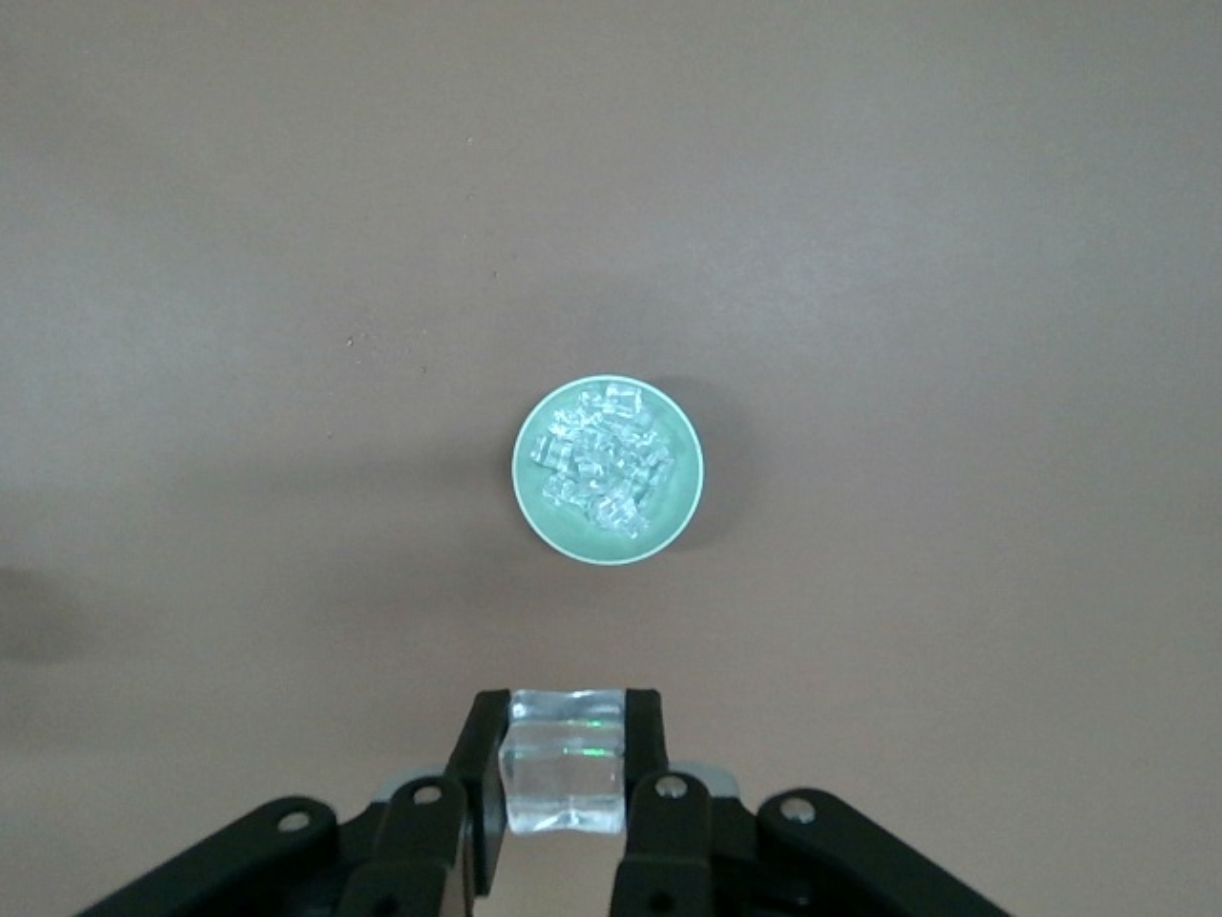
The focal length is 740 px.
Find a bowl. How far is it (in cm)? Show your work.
Location: (562, 526)
Opposite edges: (512, 469), (703, 469)
Size in the image = 703 - 512 = 191 px
Real size: about 13.6 cm
Distance = focal length * real size / size in the image = 740 * 13.6 / 191 = 52.7 cm
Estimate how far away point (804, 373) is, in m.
0.551
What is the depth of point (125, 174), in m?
0.565
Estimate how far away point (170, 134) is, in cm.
55.8
